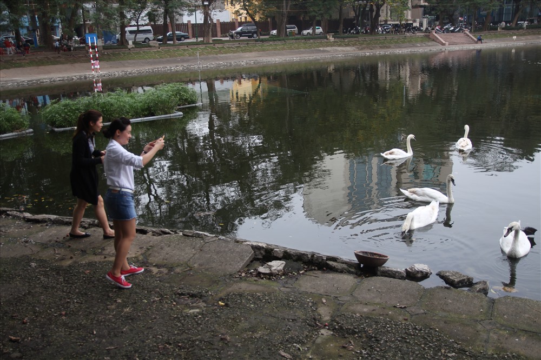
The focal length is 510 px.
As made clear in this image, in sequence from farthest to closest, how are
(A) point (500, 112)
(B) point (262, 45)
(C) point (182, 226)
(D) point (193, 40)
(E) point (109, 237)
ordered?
(D) point (193, 40) > (B) point (262, 45) > (A) point (500, 112) > (C) point (182, 226) > (E) point (109, 237)

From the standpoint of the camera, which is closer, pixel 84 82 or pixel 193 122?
pixel 193 122

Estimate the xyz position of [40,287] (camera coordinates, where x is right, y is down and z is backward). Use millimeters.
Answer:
(-2641, 1235, -5824)

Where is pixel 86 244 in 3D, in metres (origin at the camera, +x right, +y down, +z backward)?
(-2.55, 0.89, -7.02)

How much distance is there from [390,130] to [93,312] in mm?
11629

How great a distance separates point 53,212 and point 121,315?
507 centimetres

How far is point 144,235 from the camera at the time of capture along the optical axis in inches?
287

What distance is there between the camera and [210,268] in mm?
6176

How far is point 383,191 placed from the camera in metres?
9.98

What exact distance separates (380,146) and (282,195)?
4.54m

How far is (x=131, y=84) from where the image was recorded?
31375 mm

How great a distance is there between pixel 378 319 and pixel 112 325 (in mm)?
2582

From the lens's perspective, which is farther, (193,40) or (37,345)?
(193,40)

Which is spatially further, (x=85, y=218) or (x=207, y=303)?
(x=85, y=218)

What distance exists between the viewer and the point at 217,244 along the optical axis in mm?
6848

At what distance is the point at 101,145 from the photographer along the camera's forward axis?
14695 mm

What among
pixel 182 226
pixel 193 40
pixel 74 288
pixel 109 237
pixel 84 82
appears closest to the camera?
pixel 74 288

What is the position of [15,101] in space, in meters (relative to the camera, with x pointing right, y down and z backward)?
(-13.30, -4.10, -26.41)

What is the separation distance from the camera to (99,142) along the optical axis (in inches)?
594

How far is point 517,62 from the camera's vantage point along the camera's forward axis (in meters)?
35.5

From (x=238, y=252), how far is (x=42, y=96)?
994 inches

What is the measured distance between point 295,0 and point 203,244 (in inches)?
2293

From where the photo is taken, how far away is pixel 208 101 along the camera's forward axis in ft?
74.6
